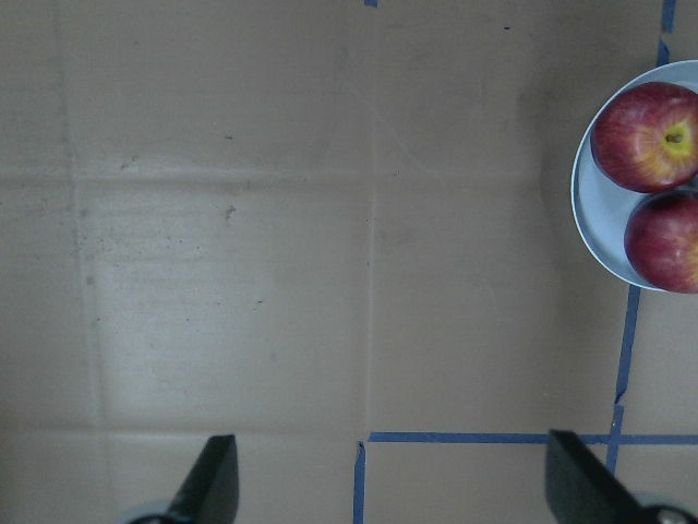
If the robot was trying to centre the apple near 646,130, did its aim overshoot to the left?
yes

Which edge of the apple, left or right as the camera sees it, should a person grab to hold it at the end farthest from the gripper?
right

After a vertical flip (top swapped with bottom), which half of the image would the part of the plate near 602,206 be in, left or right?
right

